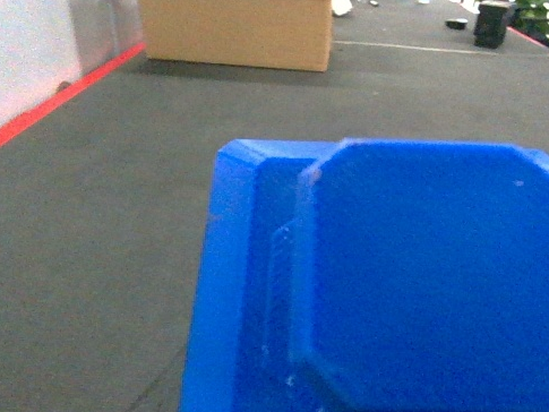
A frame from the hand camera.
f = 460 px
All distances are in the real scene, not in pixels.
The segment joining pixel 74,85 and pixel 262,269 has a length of 107.2 centimetres.
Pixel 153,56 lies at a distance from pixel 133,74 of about 13.3 centimetres.
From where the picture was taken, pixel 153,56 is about 118.9 centimetres away.
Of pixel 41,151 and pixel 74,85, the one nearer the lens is pixel 41,151.
